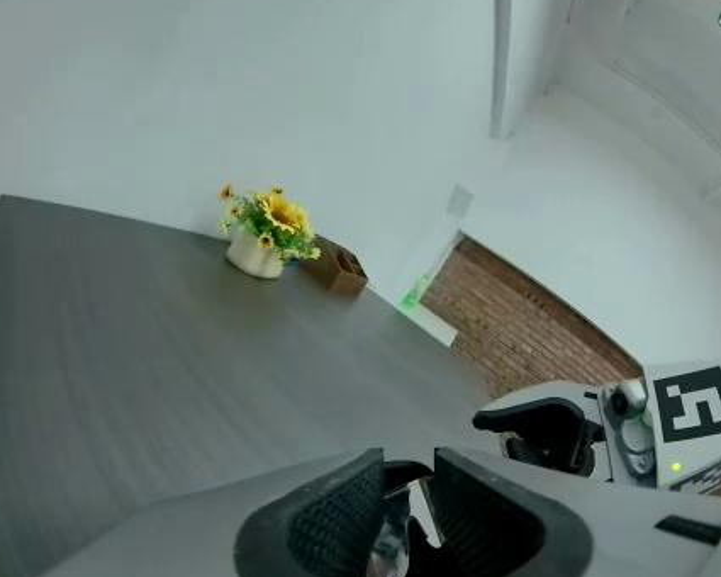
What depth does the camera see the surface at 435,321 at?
From where the picture was taken, the surface at 435,321 is about 1591 millimeters away.

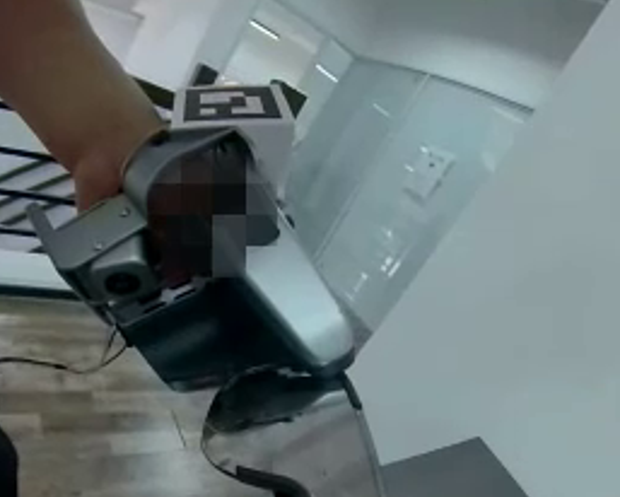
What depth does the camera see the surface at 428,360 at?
From where the picture was taken, the surface at 428,360 is about 902 millimeters away.

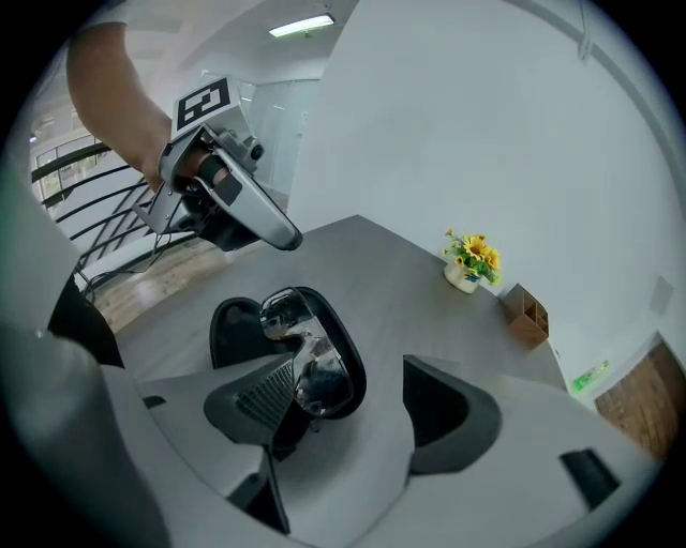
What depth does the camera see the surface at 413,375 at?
From where the picture was taken, the surface at 413,375 is about 71 millimeters away.

